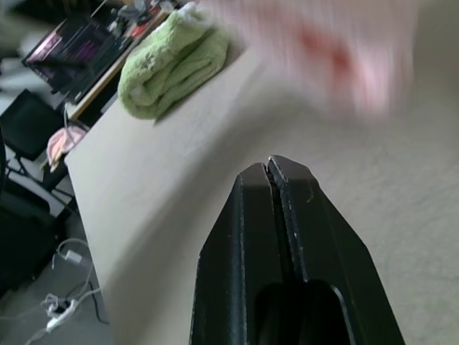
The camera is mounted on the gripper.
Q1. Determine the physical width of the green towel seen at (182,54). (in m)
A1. 0.139 m

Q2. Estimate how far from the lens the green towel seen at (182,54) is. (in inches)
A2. 16.9 in

